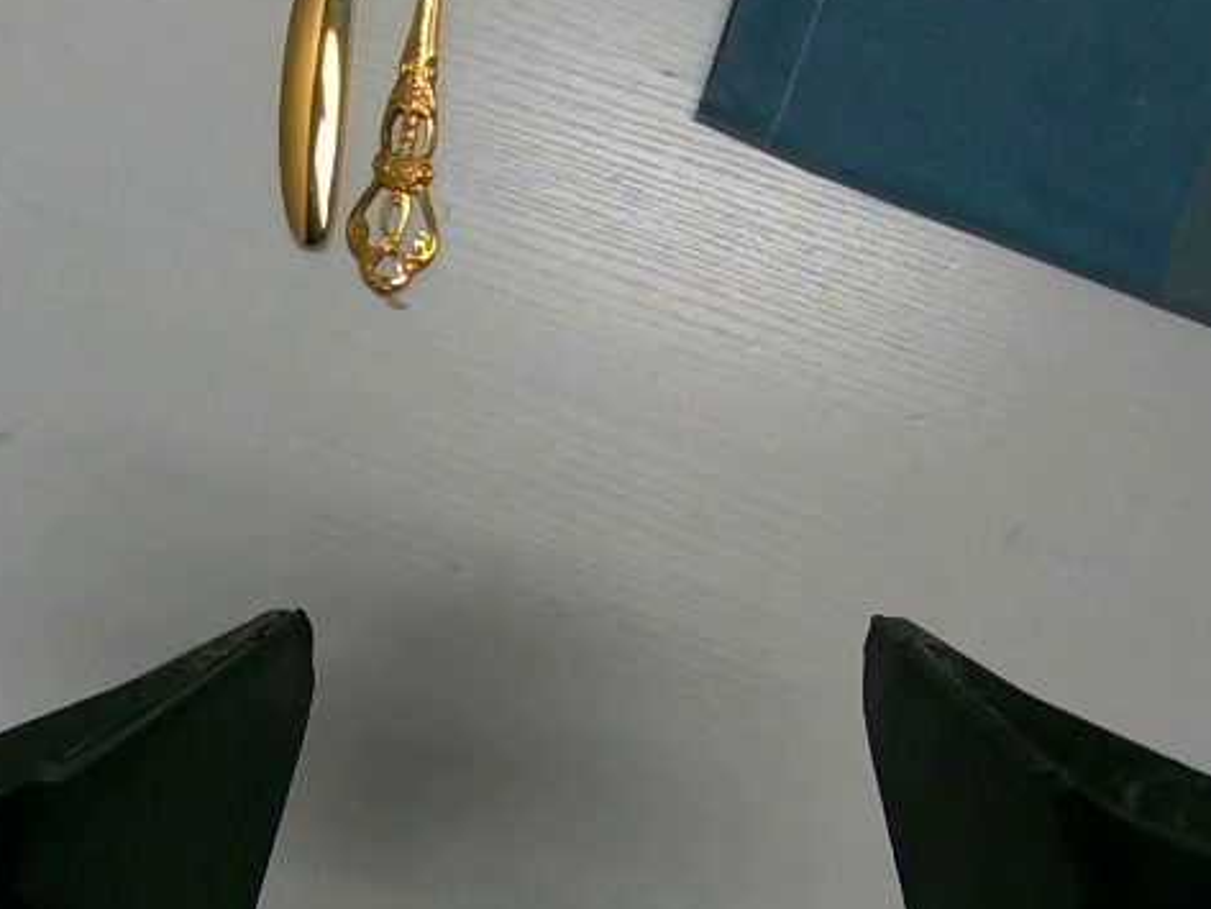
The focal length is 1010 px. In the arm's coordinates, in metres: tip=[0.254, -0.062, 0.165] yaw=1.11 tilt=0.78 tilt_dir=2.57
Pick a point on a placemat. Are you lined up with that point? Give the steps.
Placemat: at (1181, 98)
Where the gripper would land if lowered vertically: (549, 521)
Gap right in the image ≈ 0.184 m
Gap up in the image ≈ 0.125 m
Image right, in the arm's axes = (cos(yaw), sin(yaw)) = (cos(1.11), sin(1.11)) = (0.445, 0.896)
Image up, in the arm's axes = (-sin(yaw), cos(yaw)) = (-0.896, 0.445)
Move = gap right × image right + gap up × image up = 0.184 × (0.445, 0.896) + 0.125 × (-0.896, 0.445) = (-0.030, 0.220) m
New position = tip + move = (0.254, -0.062) + (-0.030, 0.220) = (0.224, 0.158) m
Distance to move = √((-0.030)² + 0.220²) = 0.222 m
Lined up (within 0.02 m)? 0.222 ≥ 0.02, so no
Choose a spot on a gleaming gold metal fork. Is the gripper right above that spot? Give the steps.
Gleaming gold metal fork: at (390, 257)
Where the gripper would land if lowered vertically: (549, 521)
Gap right in the image ≈ -0.046 m
Gap up in the image ≈ 0.077 m
Image right, in the arm's axes = (cos(yaw), sin(yaw)) = (cos(1.11), sin(1.11)) = (0.445, 0.896)
Image up, in the arm's axes = (-sin(yaw), cos(yaw)) = (-0.896, 0.445)
Move = gap right × image right + gap up × image up = -0.046 × (0.445, 0.896) + 0.077 × (-0.896, 0.445) = (-0.089, -0.007) m
New position = tip + move = (0.254, -0.062) + (-0.089, -0.007) = (0.165, -0.069) m
Distance to move = √((-0.089)² + (-0.007)²) = 0.089 m
Lined up (within 0.02 m)? 0.089 ≥ 0.02, so no
